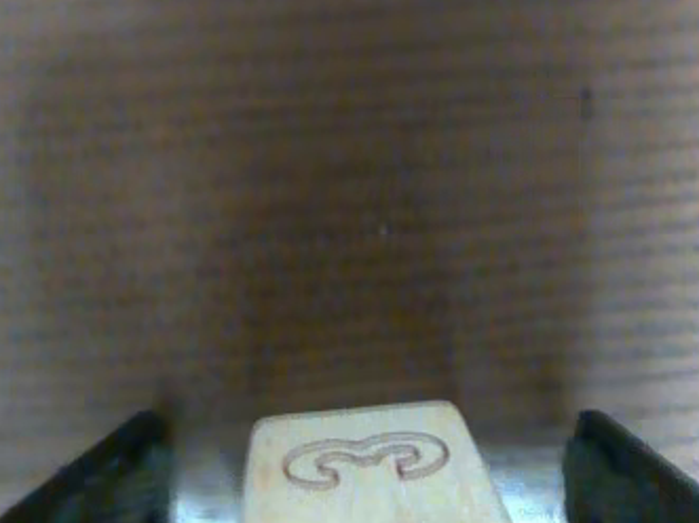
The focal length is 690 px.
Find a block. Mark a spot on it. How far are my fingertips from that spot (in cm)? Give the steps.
Where the fingertips would meet: pixel (352, 452), depth ≈ 9.5 cm
Block: pixel (370, 500), depth ≈ 7.7 cm
Ahead = object depth − fingertip depth = 7.7 − 9.5 = -1.8 cm
Right of the fingertips ≈ 0.2 cm
Down from the fingertips ≈ -0.1 cm
Total distance = √(ahead² + right² + down²) = √((-1.8)² + 0.2² + (-0.1)²) = 1.8 cm
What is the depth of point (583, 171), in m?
0.095
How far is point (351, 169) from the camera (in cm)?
9.3
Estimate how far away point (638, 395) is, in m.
0.101
